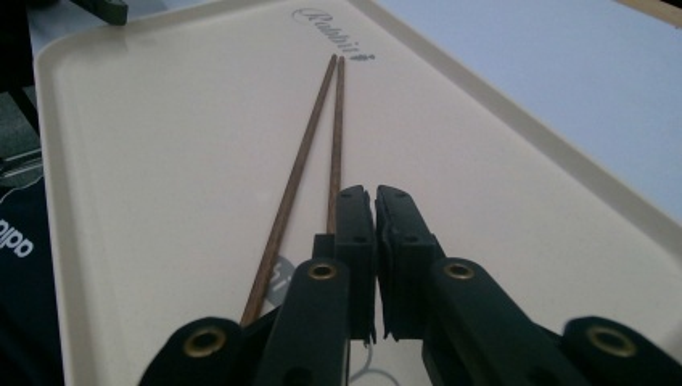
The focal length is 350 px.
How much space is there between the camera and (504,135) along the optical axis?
0.22m

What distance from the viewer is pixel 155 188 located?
195 mm

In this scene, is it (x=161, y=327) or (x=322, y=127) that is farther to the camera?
(x=322, y=127)

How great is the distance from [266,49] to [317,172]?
14.0 cm

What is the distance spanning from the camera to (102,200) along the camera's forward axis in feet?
0.62

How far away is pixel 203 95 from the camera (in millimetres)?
245

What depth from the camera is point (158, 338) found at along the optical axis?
0.15m

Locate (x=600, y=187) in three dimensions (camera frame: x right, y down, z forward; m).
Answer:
(0.144, -0.003, 0.192)

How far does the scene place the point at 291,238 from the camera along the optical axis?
17.7 cm

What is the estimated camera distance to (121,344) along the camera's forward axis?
145mm

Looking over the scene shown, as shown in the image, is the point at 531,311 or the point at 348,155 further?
the point at 348,155

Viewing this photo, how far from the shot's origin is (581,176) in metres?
0.20

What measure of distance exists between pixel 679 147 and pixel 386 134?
0.19 m

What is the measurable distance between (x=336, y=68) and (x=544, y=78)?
160mm

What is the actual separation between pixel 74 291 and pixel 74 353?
0.096 feet

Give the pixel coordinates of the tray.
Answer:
[163,161]

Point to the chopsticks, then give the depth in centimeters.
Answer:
[311, 135], 22.1 centimeters

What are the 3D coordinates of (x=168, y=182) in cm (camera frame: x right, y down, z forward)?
(-9.8, -0.6, 19.8)

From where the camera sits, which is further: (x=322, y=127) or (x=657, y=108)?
(x=657, y=108)
